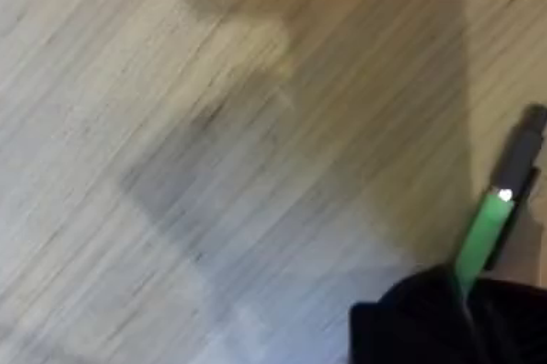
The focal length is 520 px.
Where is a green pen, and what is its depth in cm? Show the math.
Location: (490, 216)
Endpoints: (482, 195), (515, 210)
Apparent span = sqrt((515 - 482)**2 + (210 - 195)**2) = 36 px
Actual span ~ 1.3 cm
Depth = focal length * actual span / apparent span = 520 * 1.3 / 36 = 18.8 cm
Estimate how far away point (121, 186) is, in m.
0.172
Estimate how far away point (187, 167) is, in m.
0.173
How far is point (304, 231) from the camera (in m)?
0.189
